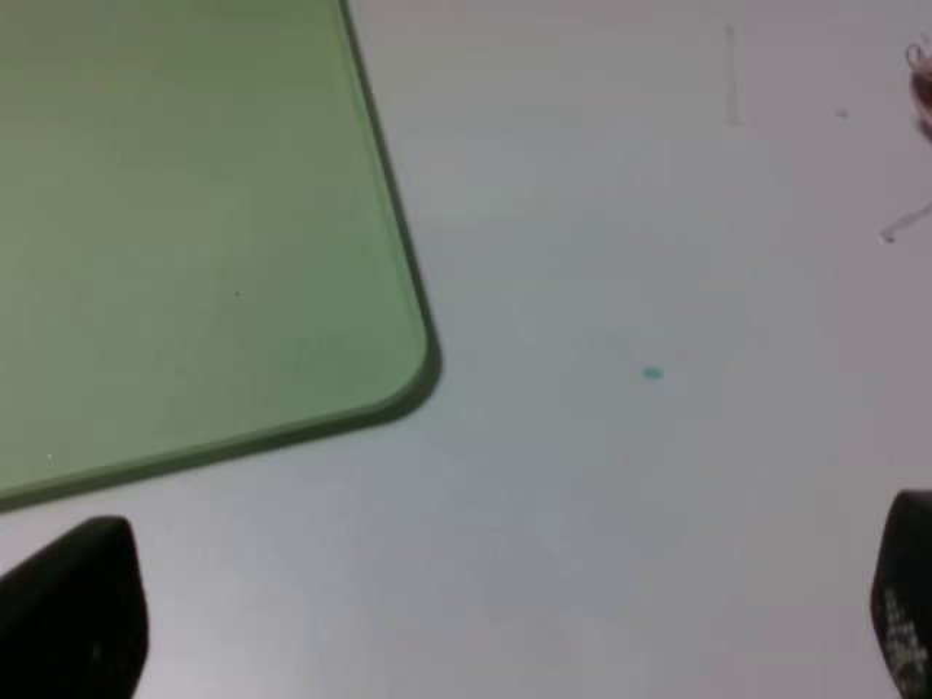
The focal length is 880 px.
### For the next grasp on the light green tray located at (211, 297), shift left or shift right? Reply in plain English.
Left, that's it.

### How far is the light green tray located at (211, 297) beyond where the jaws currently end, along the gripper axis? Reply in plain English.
31.5 cm along the approach axis.

